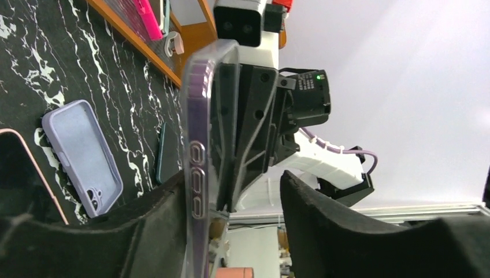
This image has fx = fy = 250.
Relative to where the hand is now, is the case located at (70,124) left or right?
left
Does the end effector need a leftward or rightward shift to align with the phone located at (28,197)?
left
Along the gripper's forward direction, how far do the fingertips have left to the case located at (70,124)? Use cm.
13.3
Is the gripper going to be short of the phone located at (28,197) even after moving 1 cm in the direction it points? Write 1 for yes and 0 for no.
1
